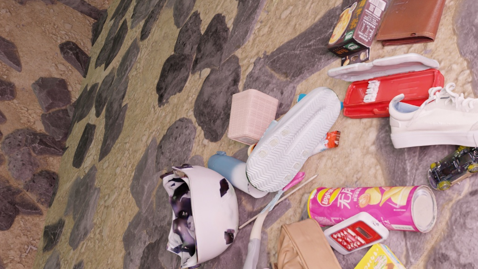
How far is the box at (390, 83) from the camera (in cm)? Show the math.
Edge pixels: (344, 98), (444, 79)
Real size across the view: about 18.0 cm
Size in pixels = sqrt((444 - 344)^2 + (98 - 79)^2) = 102 px
Focal length: about 430 px
Depth = focal length * real size / size in pixels = 430 * 18.0 / 102 = 75.9 cm
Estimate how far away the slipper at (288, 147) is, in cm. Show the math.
Edge pixels: (331, 89), (253, 187)
Real size across the view: about 24.7 cm
Size in pixels = sqrt((331 - 253)^2 + (187 - 89)^2) = 125 px
Depth = focal length * real size / size in pixels = 430 * 24.7 / 125 = 85.0 cm
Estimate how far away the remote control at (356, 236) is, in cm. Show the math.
Edge pixels: (331, 246), (380, 222)
Real size across the view: about 8.8 cm
Size in pixels = sqrt((380 - 331)^2 + (246 - 222)^2) = 55 px
Depth = focal length * real size / size in pixels = 430 * 8.8 / 55 = 68.8 cm
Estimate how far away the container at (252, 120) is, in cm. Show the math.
Edge pixels: (257, 90), (244, 144)
Real size across the view: about 13.3 cm
Size in pixels = sqrt((257 - 244)^2 + (144 - 90)^2) = 56 px
Depth = focal length * real size / size in pixels = 430 * 13.3 / 56 = 102.1 cm
